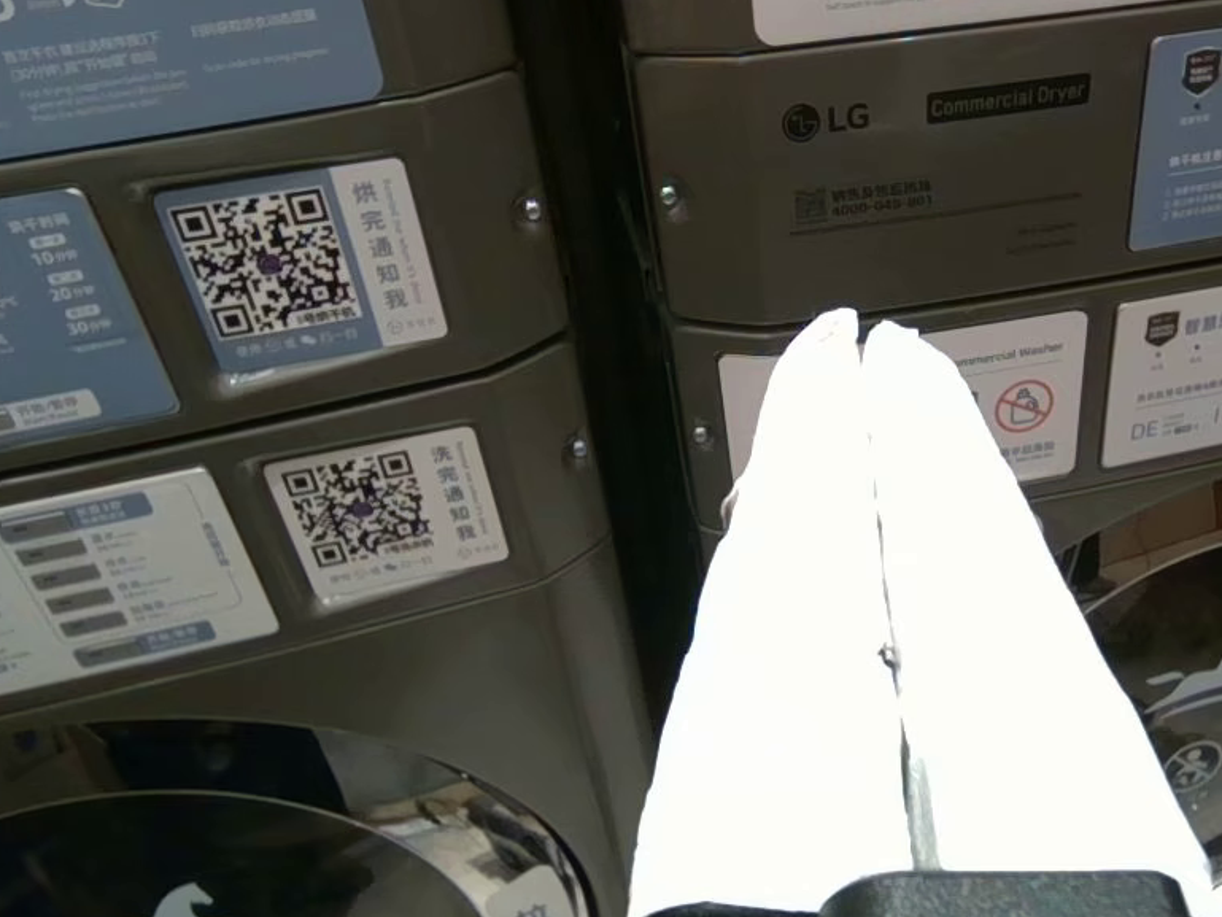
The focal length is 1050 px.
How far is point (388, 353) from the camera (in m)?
0.475
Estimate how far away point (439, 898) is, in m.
0.681
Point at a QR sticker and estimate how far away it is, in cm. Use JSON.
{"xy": [259, 240], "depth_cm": 43.4}
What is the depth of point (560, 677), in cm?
61.5
